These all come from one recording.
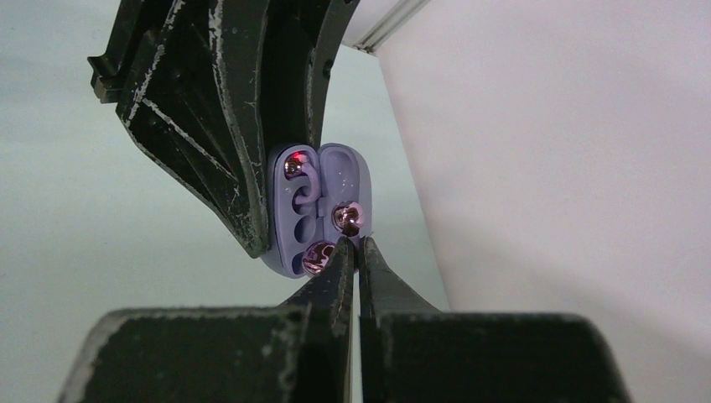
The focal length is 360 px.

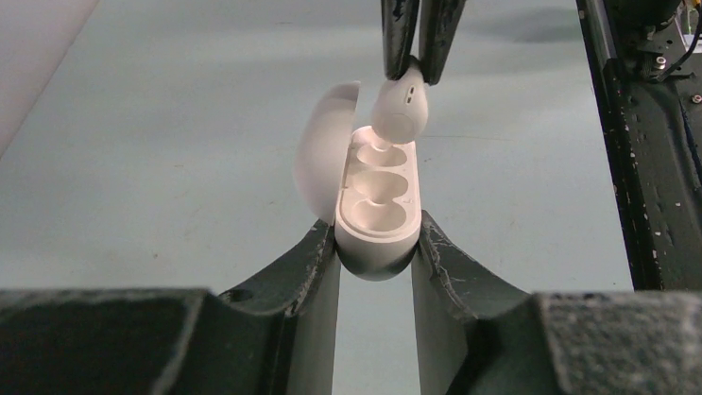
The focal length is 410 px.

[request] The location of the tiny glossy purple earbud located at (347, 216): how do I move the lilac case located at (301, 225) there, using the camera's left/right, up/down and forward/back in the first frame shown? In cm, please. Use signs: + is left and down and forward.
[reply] (-2.1, -0.5, -2.1)
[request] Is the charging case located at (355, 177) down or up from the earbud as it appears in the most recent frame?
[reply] down
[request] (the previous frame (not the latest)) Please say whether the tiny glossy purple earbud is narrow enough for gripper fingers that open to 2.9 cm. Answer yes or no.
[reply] yes
